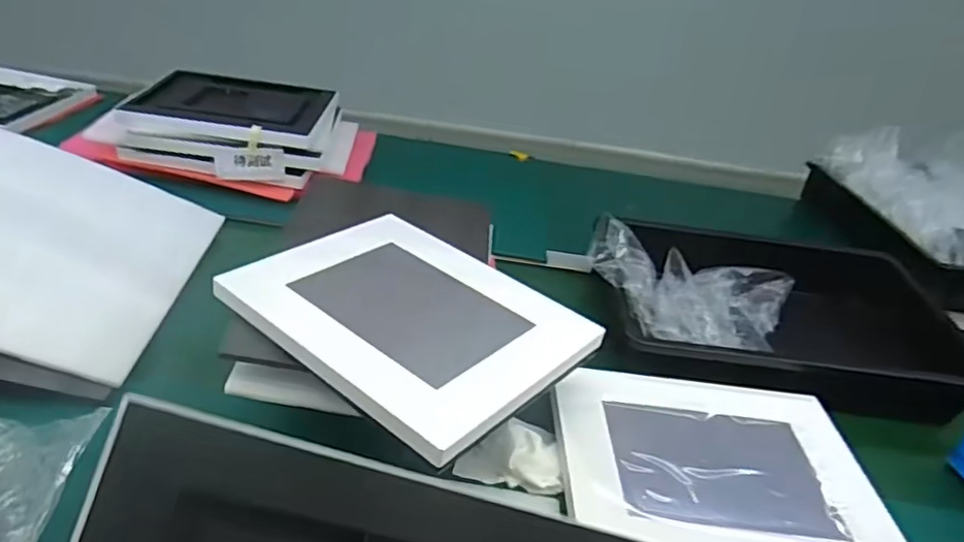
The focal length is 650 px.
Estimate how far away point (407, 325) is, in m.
0.63
